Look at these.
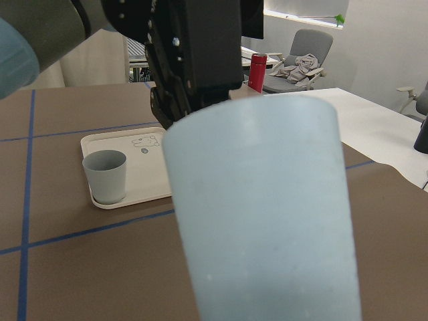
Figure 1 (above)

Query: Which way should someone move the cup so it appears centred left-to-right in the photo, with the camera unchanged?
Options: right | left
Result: right
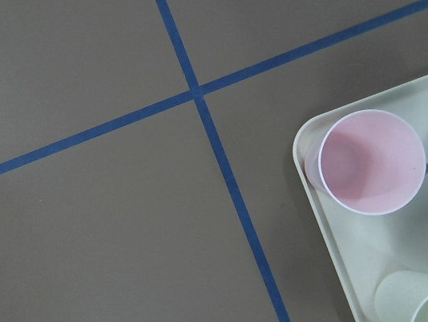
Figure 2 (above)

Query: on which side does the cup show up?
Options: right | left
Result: right
